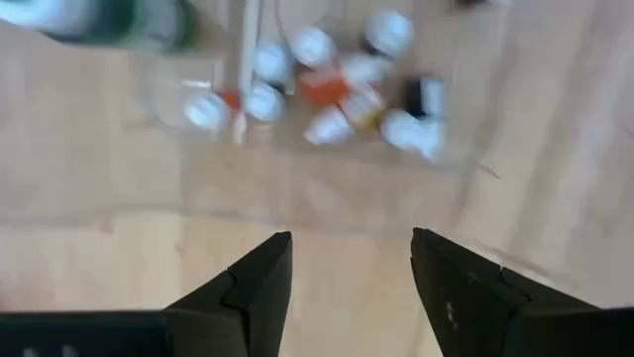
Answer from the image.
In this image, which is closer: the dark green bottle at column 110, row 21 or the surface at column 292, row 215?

The dark green bottle at column 110, row 21

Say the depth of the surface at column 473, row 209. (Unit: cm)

About 22 centimetres

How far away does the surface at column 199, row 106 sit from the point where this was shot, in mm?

About 193 millimetres

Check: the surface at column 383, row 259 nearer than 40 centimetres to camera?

Yes

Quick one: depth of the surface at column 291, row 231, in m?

About 0.22 metres

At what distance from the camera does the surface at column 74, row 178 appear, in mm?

About 209 millimetres

